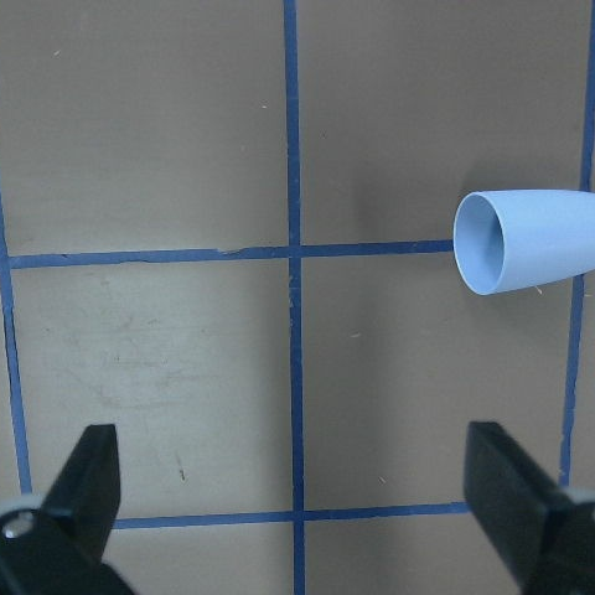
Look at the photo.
the cup ahead of fingertips along the tool axis (cm): 26.4
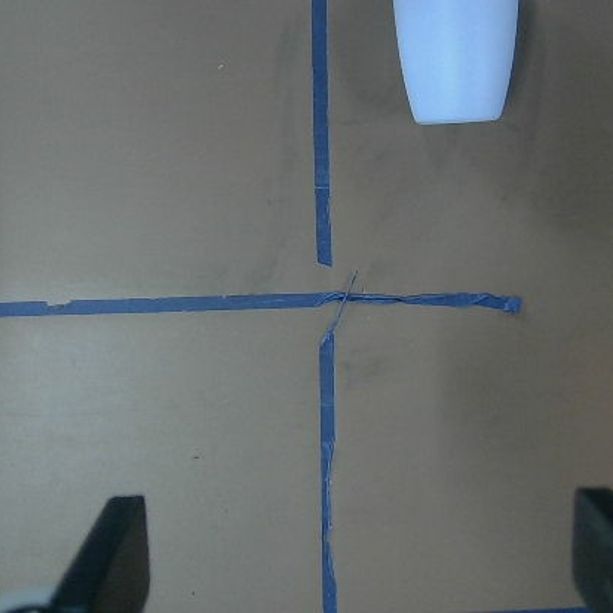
the cup ahead of fingertips along the tool axis (cm): 25.8
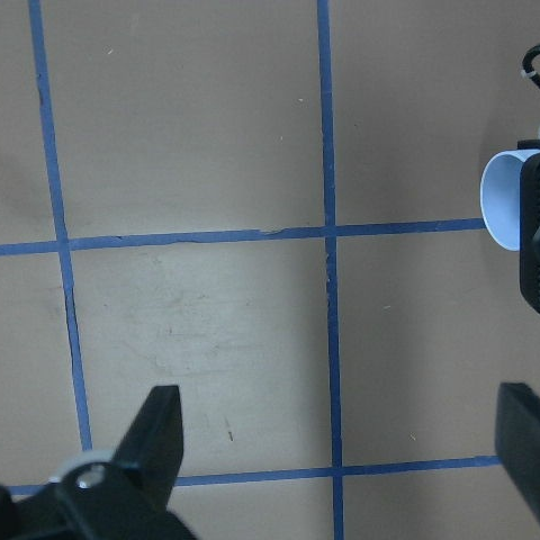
the cup @ column 504, row 197 ahead of fingertips along the tool axis (cm): 30.8
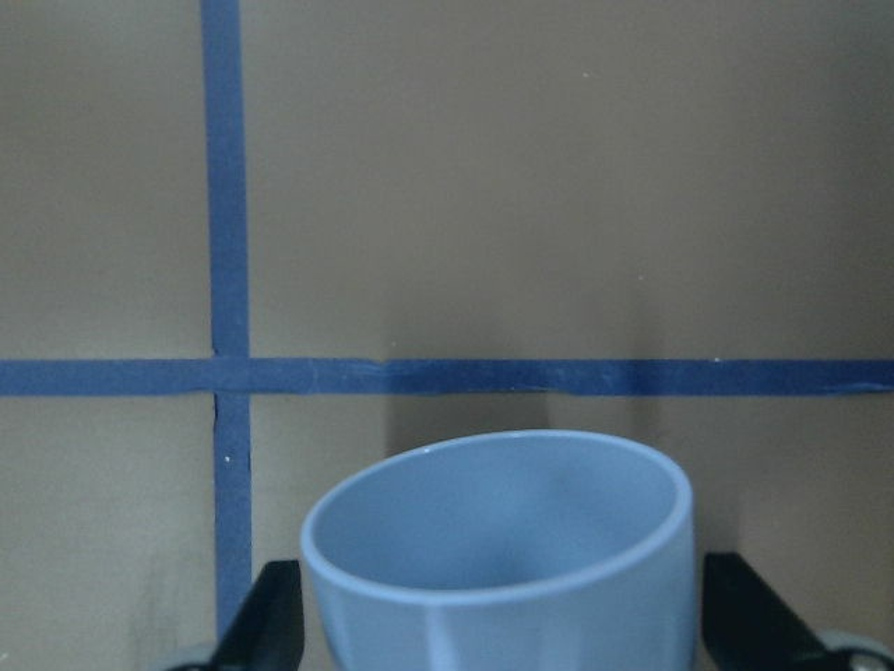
the cup ahead of fingertips along the tool axis (cm): 0.6
